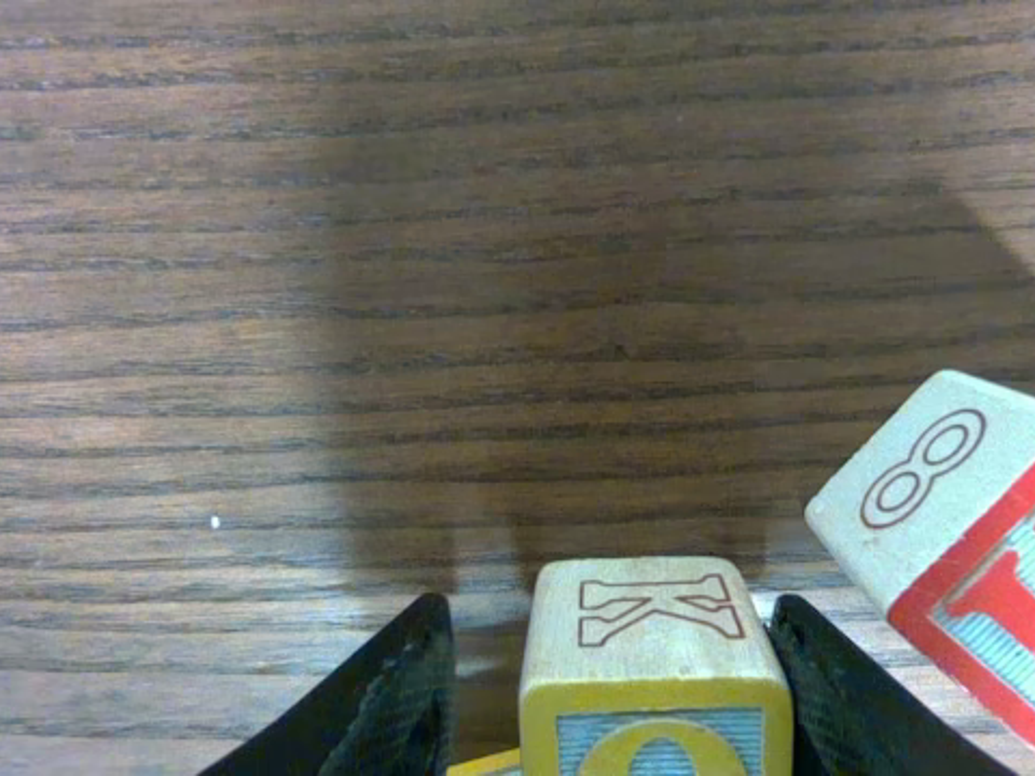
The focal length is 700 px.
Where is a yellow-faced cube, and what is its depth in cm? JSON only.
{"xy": [652, 677], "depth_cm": 7.3}
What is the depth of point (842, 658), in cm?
7.5
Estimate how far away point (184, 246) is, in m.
0.095
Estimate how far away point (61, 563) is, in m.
0.103
